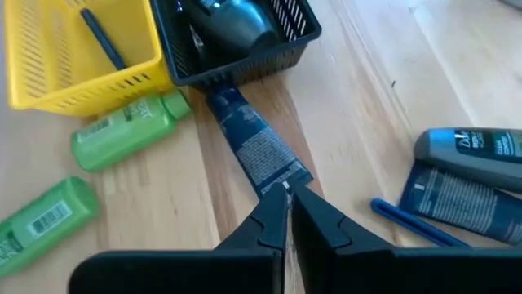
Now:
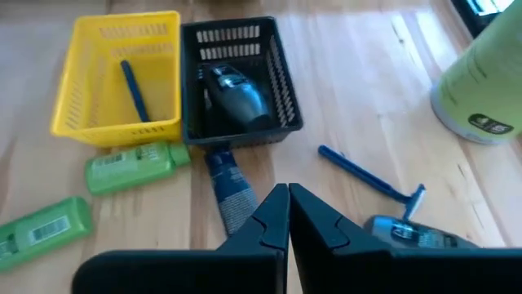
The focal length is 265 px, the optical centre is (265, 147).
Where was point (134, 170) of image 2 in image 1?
[127, 134]
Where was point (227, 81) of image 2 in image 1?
[212, 0]
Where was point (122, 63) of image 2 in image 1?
[82, 12]
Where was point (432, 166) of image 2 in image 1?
[492, 55]
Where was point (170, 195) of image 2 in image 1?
[178, 155]
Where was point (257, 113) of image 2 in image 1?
[257, 30]
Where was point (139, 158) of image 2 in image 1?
[128, 118]
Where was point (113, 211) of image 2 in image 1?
[118, 185]
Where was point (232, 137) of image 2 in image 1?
[233, 65]
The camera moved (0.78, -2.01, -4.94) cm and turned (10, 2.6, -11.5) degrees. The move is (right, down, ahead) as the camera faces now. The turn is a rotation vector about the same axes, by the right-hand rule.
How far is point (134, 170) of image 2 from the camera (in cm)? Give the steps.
Same point in image 1: (127, 134)
Lens distortion: small
Without the rotation = (127, 134) rotated by (-10, -2.6, 11.5) degrees = (113, 151)
Parallax in x = 113 − 134 = -21 px
Pixels from centre = 113 − 265 = -152 px
Depth = (focal length × move right − pixels from centre × move ahead) ÷ parallax = (265 × 0.78 − (-152) × (-4.94)) ÷ (-21) = (206.7 − 750.88) ÷ (-21) = -544.18 ÷ (-21) = 25.9 cm
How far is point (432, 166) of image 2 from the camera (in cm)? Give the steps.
Same point in image 1: (492, 55)
Lens distortion: small
Without the rotation = (492, 55) rotated by (-10, -2.6, 11.5) degrees = (474, 149)
Parallax in x = 474 − 432 = 42 px
Pixels from centre = 474 − 265 = 209 px
Depth = (focal length × move right − pixels from centre × move ahead) ÷ parallax = (265 × 0.78 − 209 × (-4.94)) ÷ 42 = (206.7 − (-1032.46)) ÷ 42 = 1239.16 ÷ 42 = 29.5 cm
